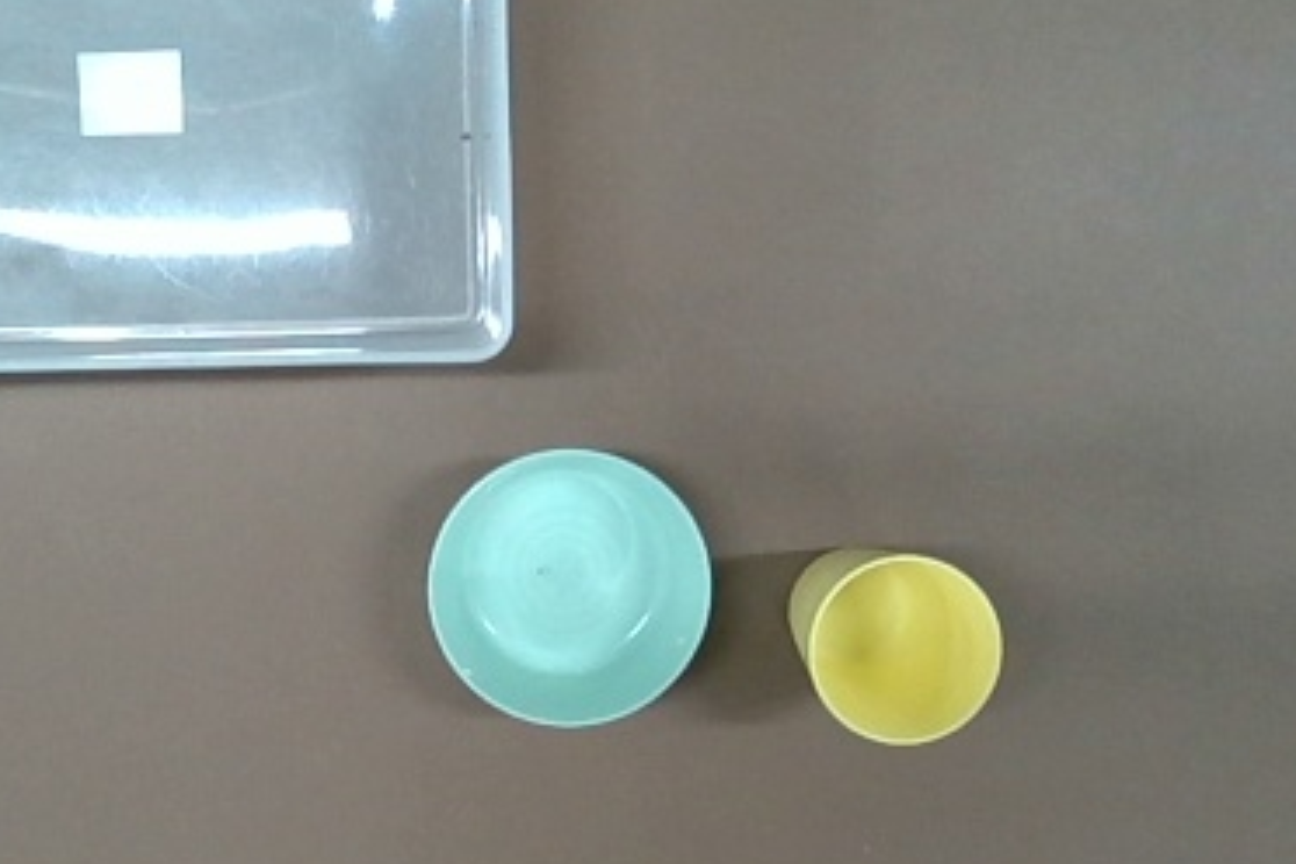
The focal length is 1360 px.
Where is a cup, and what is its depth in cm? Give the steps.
Position in the image: (900, 639)
Edges: (895, 555), (895, 743)
Apparent span = 743 - 555 = 188 px
True span: about 7.6 cm
Depth = focal length * true span / apparent span = 1360 * 7.6 / 188 = 55.0 cm
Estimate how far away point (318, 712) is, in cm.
62.0
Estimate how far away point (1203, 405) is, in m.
0.605
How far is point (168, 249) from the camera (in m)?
0.600
